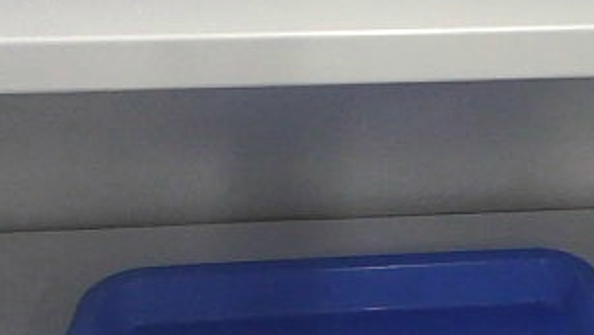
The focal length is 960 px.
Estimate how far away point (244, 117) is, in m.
0.724
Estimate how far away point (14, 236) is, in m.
0.731
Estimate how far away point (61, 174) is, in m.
0.734
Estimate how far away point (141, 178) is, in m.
0.738
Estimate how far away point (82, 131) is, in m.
0.720
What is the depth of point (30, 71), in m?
0.316
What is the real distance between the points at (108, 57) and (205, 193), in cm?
44.4
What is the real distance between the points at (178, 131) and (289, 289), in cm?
17.1
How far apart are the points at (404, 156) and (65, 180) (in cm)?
26.1
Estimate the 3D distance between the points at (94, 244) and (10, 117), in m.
0.112
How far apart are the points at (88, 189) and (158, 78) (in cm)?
46.0
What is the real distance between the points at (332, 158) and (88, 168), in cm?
18.5
